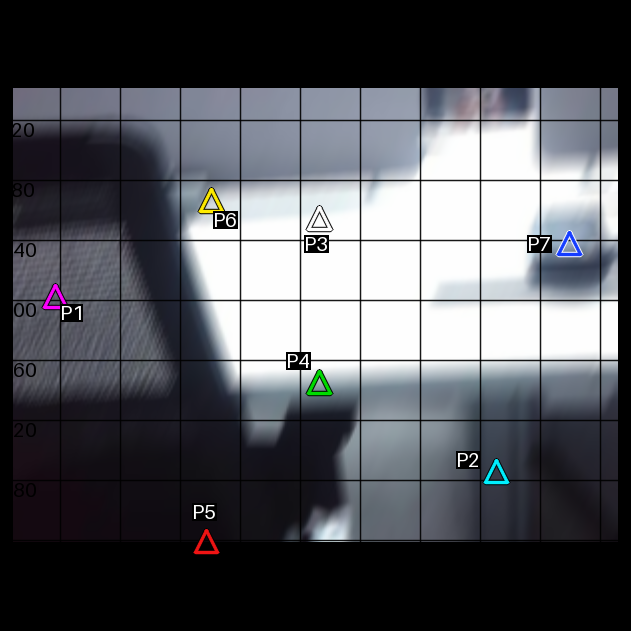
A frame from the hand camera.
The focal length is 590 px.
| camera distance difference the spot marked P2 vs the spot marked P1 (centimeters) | 74.8 |
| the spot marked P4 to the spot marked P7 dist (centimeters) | 32.7 |
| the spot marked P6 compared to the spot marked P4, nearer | spot marked P4 |
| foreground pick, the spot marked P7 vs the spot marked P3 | spot marked P7 |
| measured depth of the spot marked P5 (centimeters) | 55.7 |
